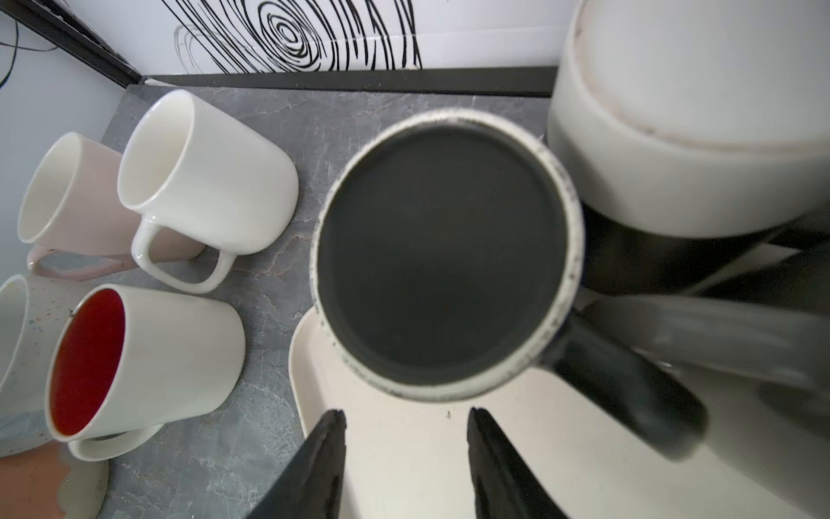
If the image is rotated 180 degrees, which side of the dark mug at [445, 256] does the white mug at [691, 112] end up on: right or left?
left
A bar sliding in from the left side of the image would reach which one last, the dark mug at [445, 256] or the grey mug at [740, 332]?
the grey mug
